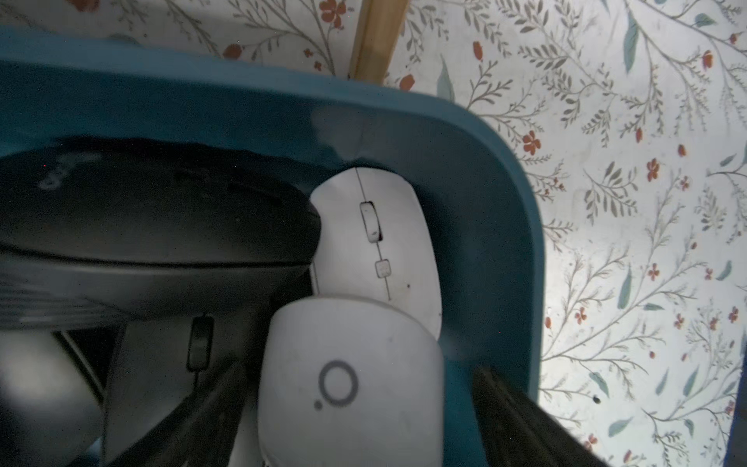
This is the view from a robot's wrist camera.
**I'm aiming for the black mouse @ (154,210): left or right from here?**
left

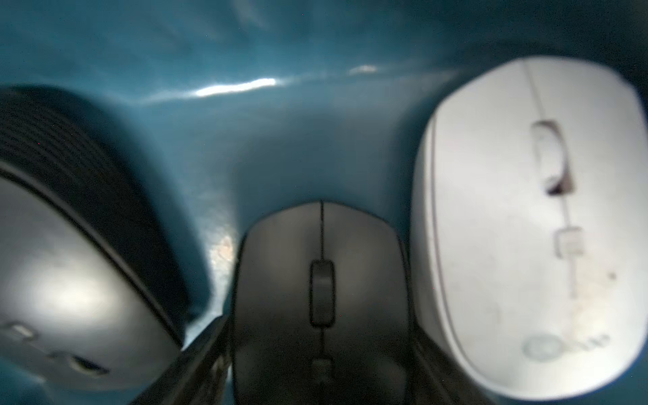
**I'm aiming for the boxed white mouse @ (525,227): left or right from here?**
right

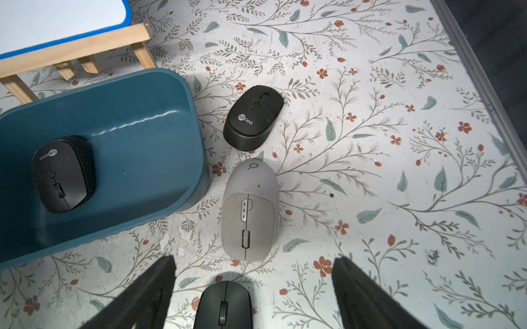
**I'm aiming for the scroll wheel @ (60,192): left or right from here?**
left

